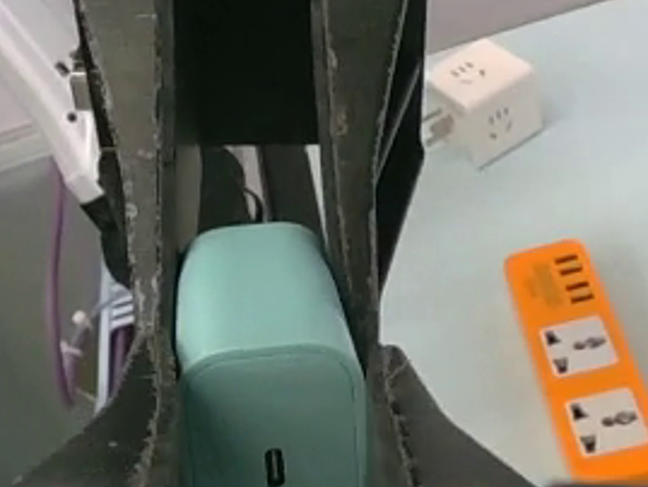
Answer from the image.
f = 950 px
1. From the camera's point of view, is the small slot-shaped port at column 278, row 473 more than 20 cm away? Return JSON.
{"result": false}
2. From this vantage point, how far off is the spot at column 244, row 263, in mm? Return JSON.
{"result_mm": 162}
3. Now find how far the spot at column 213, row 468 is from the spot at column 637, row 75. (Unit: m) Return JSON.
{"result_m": 0.617}
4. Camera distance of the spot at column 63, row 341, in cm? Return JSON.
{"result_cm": 66.4}
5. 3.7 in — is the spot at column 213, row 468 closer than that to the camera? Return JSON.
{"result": false}
